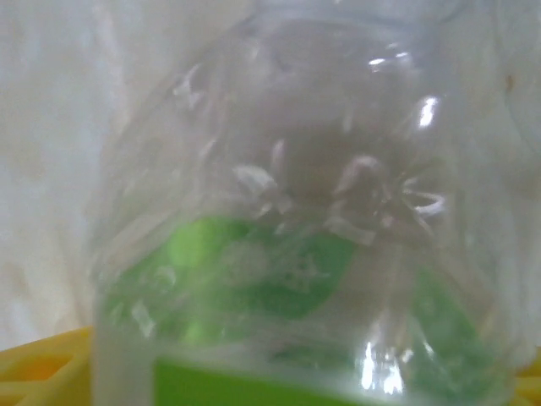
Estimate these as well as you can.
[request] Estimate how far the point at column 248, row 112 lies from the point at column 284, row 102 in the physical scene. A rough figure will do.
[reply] 1 cm or so.
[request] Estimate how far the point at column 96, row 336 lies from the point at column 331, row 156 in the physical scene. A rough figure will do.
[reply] 7 cm or so.
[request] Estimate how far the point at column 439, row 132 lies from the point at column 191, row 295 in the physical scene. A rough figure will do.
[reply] 7 cm or so.
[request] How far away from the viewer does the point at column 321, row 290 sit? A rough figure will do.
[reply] It's roughly 9 cm from the lens.
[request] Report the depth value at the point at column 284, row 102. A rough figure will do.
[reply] 8 cm or so.
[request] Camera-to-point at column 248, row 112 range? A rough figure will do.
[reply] Roughly 8 cm.
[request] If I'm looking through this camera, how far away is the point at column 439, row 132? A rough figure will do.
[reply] Around 8 cm.
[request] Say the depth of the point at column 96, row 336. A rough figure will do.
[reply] 8 cm or so.
